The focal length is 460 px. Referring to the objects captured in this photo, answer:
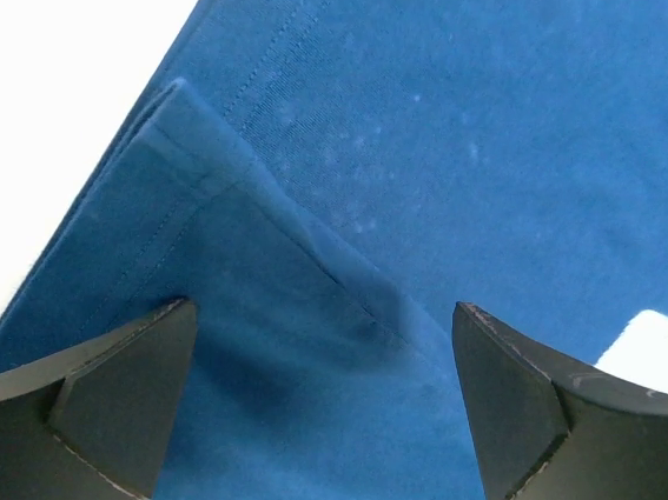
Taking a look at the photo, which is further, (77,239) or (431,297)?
(431,297)

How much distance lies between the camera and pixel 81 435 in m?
0.086

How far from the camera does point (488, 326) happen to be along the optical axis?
4.54 inches

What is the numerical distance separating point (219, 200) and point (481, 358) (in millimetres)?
87

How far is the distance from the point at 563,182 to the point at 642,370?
159 millimetres

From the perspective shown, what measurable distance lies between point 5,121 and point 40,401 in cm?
7.9

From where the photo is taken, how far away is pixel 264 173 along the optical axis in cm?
14.3

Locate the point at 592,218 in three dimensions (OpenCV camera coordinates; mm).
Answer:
(119, -15, 212)

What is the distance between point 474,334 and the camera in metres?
0.124

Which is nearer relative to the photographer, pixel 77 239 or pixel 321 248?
pixel 77 239

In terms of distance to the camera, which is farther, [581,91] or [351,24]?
[581,91]

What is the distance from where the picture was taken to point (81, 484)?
86 millimetres

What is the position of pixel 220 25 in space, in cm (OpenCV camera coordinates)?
(-3.1, -6.2, 12.8)

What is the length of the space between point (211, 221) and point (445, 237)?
0.297ft

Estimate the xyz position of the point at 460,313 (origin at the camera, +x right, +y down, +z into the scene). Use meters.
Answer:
(0.038, 0.019, 0.139)

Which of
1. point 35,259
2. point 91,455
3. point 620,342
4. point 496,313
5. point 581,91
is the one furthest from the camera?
point 620,342

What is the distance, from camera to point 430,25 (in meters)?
0.151

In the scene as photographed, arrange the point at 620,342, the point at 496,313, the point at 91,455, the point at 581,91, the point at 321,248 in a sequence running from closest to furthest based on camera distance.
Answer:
the point at 91,455 < the point at 321,248 < the point at 581,91 < the point at 496,313 < the point at 620,342

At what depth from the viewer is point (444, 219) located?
178 mm

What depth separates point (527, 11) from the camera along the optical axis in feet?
0.535

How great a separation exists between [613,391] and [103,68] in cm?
13.6

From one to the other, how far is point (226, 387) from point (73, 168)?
0.088 metres

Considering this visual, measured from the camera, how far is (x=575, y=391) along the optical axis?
0.247ft
